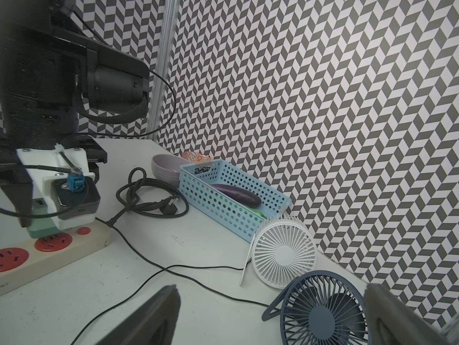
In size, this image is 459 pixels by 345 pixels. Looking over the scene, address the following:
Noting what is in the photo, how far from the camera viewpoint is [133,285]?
324 mm

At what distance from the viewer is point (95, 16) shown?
2.174ft

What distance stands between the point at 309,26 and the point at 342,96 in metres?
0.203

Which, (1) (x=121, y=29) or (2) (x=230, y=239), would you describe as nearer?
(2) (x=230, y=239)

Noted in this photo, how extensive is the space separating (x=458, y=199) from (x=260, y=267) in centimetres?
47.7

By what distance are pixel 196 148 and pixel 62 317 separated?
598 millimetres

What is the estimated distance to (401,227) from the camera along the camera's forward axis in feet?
1.415

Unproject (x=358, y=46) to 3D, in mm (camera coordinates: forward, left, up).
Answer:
(445, -322, 294)

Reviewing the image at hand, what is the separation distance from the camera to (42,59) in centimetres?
23.2

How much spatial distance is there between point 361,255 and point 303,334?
36.4cm

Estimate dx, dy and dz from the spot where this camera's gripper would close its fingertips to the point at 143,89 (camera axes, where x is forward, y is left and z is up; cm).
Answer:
(18.0, 12.7, 15.3)

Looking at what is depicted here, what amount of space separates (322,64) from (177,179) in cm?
50.0

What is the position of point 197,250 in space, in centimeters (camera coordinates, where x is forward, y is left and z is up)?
(42.6, 6.5, -15.8)

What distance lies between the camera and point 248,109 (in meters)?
0.650

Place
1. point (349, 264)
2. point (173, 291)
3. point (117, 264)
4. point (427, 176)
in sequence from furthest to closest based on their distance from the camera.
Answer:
point (349, 264), point (427, 176), point (117, 264), point (173, 291)

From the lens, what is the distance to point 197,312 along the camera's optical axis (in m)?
0.310

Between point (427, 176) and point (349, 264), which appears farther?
point (349, 264)

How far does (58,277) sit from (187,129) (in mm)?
599

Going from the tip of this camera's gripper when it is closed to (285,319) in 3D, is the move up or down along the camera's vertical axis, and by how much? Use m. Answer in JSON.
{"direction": "down", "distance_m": 0.150}

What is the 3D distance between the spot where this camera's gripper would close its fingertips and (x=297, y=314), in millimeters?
229

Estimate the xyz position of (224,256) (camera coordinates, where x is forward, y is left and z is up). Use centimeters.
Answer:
(43.0, 0.8, -17.6)

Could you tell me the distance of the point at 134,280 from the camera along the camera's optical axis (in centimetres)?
33.2

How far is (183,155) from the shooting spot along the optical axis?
2.629 ft

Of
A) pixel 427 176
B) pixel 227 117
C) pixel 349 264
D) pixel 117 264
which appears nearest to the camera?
pixel 117 264

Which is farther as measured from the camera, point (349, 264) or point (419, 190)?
point (349, 264)

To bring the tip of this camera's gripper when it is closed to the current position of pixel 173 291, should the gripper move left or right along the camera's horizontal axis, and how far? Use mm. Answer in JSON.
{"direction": "left", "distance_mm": 47}

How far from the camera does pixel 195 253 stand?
416mm
